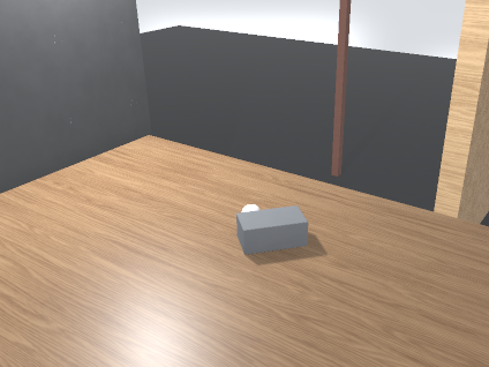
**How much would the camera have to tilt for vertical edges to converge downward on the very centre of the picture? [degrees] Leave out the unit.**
65

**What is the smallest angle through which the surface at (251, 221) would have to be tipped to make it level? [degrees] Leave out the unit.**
0

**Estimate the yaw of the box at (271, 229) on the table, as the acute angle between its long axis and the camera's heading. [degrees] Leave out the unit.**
79

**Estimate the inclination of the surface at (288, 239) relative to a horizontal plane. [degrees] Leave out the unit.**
90

